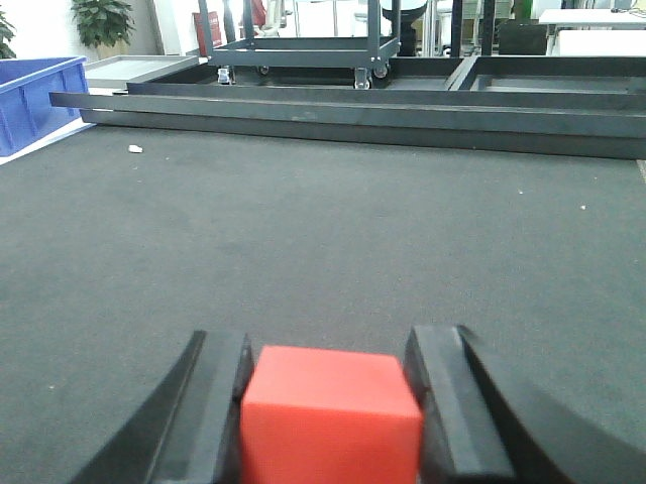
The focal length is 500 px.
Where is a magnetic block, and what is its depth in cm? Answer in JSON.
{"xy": [331, 417], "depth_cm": 9.2}
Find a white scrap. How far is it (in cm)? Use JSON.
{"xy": [134, 150], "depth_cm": 109.3}
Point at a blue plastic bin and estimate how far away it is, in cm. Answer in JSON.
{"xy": [36, 101], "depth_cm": 124.7}
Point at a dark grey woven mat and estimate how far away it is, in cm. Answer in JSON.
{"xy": [333, 233], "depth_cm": 72.2}
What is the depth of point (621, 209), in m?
0.715
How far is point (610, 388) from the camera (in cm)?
44.3
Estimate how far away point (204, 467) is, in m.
0.074
